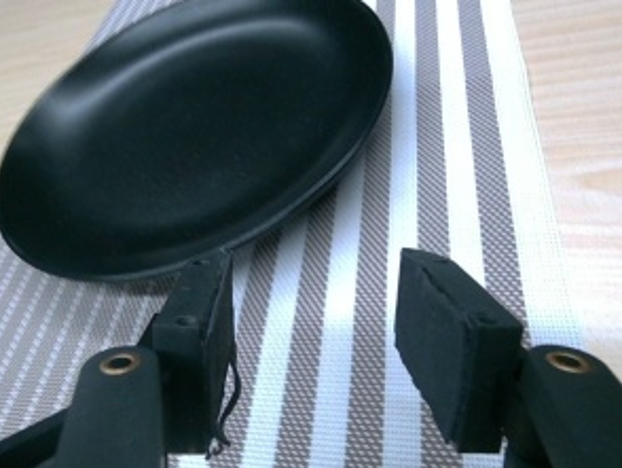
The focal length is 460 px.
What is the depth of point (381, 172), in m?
0.202
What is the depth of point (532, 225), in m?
0.167
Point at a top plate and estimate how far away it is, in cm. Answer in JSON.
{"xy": [199, 126], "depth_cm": 25.3}
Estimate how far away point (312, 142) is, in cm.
21.5
